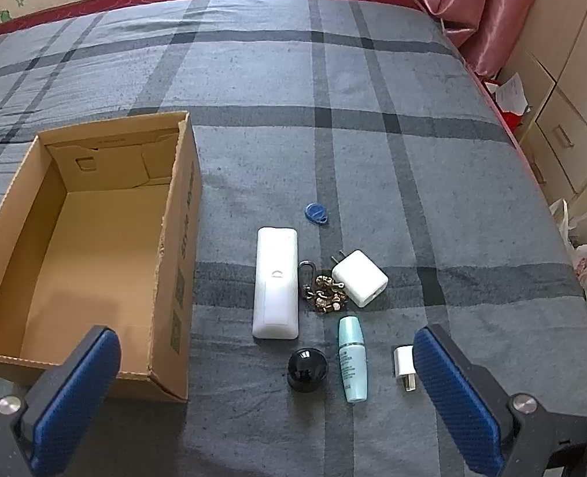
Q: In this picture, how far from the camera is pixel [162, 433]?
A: Close to 28.6 cm.
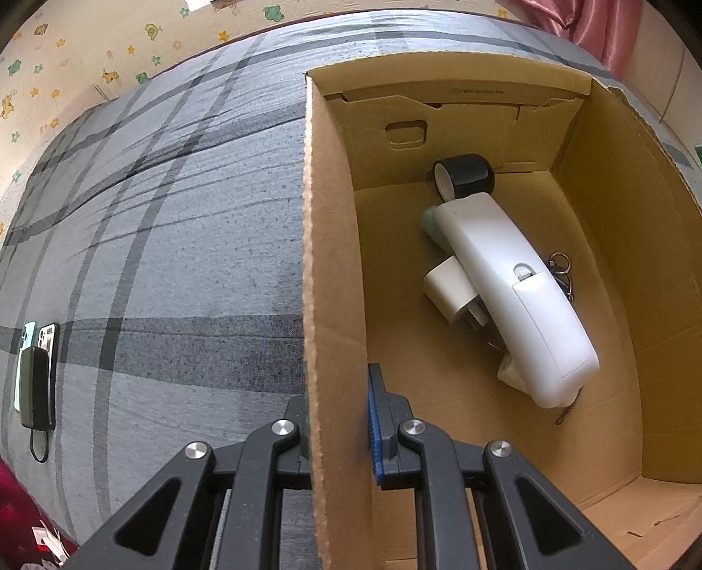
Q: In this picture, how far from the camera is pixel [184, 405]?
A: Close to 16.8 cm.
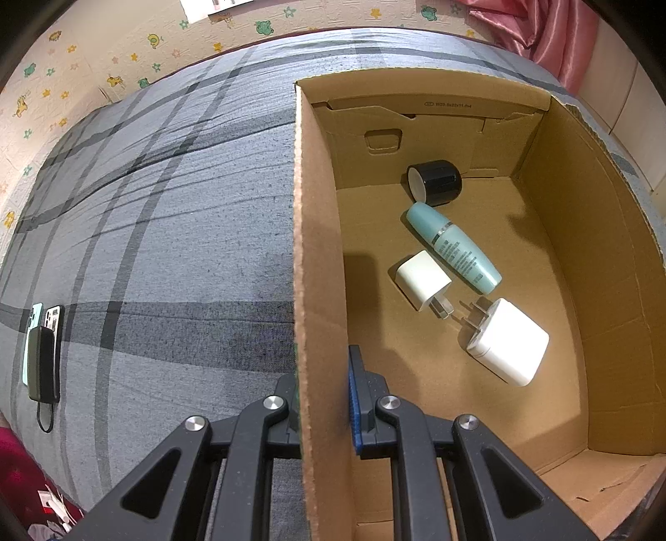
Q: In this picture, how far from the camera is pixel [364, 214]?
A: Close to 21.2 cm.
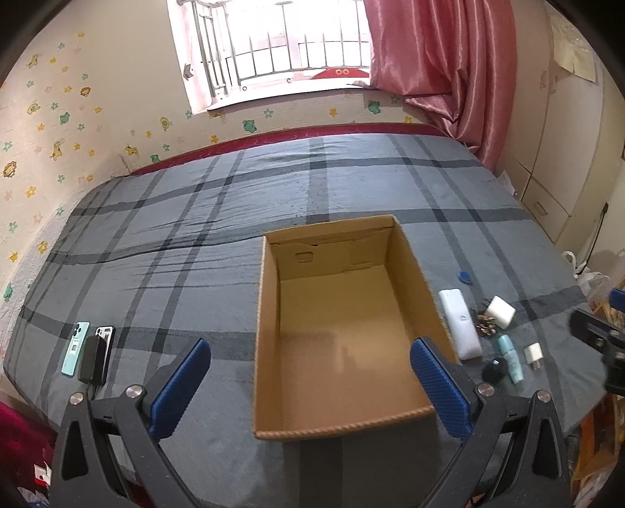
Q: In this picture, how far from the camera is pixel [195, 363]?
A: Close to 9.3 cm.
